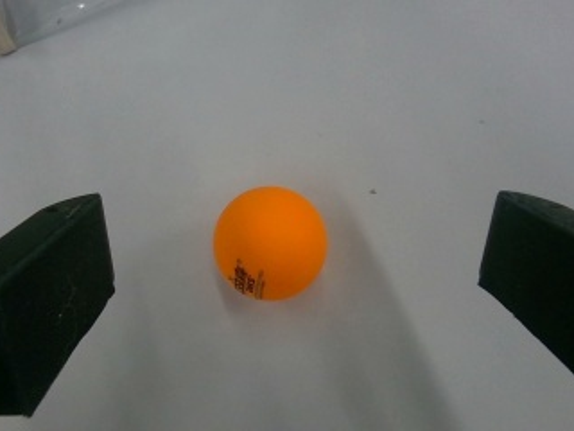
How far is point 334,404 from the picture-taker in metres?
0.142

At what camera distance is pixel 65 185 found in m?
0.169

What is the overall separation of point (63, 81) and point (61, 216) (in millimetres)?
142

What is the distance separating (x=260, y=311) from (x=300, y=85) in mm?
105

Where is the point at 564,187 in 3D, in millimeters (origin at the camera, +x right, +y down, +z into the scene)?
(115, -12, 167)

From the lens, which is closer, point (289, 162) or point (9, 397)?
point (9, 397)

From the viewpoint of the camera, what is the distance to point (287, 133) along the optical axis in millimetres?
175

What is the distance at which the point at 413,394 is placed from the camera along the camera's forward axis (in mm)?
143

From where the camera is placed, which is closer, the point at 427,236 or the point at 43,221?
the point at 43,221

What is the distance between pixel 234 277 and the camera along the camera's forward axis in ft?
0.415

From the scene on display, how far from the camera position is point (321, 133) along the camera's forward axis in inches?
6.90

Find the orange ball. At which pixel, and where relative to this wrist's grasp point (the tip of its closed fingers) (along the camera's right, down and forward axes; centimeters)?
(269, 243), offset (-0.9, 0.2, 0.9)

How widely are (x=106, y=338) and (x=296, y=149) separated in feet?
0.361

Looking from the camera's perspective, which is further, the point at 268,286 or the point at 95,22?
the point at 95,22

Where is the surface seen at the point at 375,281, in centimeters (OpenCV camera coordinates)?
(3.5, 2.6, 15.5)

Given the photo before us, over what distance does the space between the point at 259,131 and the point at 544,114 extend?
0.127 m

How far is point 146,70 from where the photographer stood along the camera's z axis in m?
0.186

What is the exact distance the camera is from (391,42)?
19.0 centimetres
